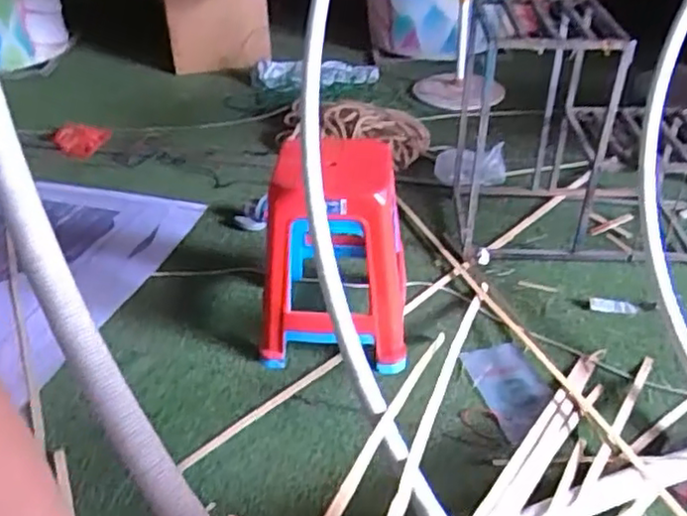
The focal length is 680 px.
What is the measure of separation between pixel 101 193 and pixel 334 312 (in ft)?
4.66

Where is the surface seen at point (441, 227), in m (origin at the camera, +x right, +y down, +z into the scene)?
(0.350, -0.108, 2.447)

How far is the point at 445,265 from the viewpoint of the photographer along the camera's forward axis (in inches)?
84.00

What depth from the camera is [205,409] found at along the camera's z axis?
164.1 centimetres

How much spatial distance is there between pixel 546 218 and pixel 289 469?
1.36 meters

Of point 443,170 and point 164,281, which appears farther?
point 443,170

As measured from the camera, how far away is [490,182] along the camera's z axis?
261.5 cm

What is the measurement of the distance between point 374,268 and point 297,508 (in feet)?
1.90

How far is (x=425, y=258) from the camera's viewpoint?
7.160 feet

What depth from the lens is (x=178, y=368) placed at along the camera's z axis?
1.77 m

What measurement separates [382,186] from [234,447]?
0.69 metres

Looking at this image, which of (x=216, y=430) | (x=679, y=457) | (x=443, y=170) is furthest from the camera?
(x=443, y=170)

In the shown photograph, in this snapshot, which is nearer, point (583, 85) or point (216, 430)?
point (216, 430)

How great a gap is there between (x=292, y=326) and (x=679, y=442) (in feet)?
3.08

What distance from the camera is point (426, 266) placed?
6.968ft

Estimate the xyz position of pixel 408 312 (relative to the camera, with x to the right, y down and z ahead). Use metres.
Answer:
(0.192, 0.159, 2.014)

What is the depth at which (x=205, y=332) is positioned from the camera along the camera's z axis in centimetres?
186.3

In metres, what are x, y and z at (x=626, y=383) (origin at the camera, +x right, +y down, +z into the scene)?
(0.706, 0.314, 1.724)

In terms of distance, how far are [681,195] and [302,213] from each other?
1.60 meters

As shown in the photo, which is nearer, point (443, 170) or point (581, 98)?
point (581, 98)

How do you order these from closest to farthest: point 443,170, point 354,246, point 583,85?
point 354,246 → point 583,85 → point 443,170

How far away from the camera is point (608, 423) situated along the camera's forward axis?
1.59 meters

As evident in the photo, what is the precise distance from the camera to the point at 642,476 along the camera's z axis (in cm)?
143.6
